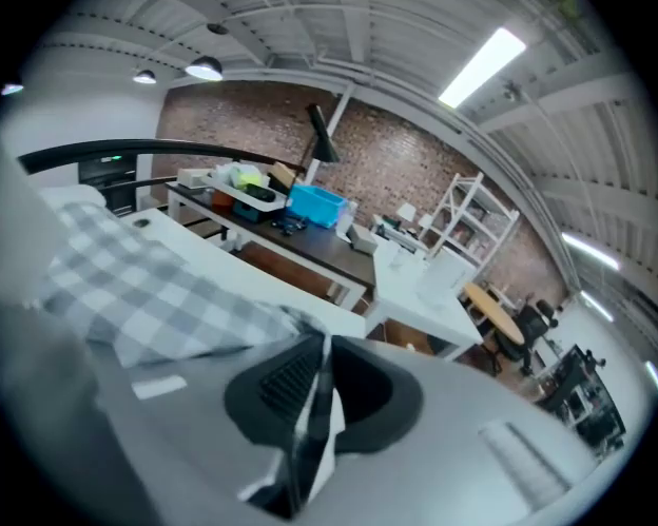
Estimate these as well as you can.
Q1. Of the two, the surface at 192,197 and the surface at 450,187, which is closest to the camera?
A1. the surface at 192,197

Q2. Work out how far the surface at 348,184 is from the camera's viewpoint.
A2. roughly 2.4 meters

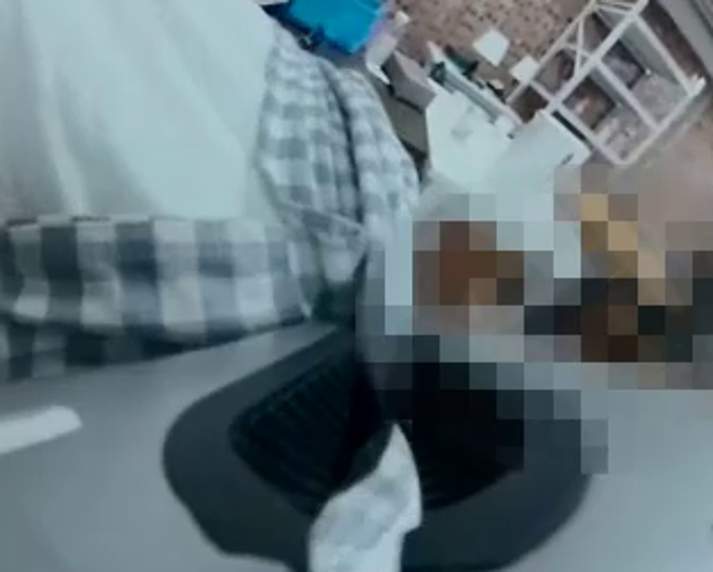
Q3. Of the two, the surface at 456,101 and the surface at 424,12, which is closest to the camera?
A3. the surface at 456,101

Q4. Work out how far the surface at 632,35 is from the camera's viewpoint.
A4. roughly 1.6 meters

